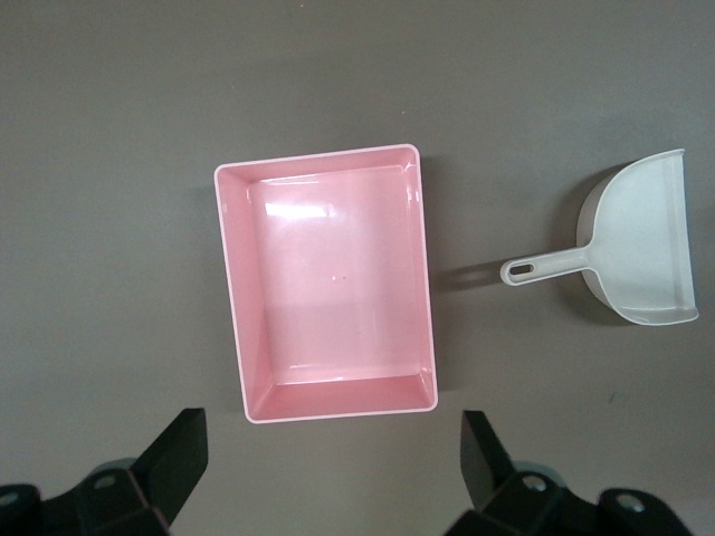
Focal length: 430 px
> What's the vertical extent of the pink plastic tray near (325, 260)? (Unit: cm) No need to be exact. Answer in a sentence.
It's 8 centimeters tall.
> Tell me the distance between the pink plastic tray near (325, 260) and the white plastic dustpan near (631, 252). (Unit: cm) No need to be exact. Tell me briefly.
Close to 43 centimeters.
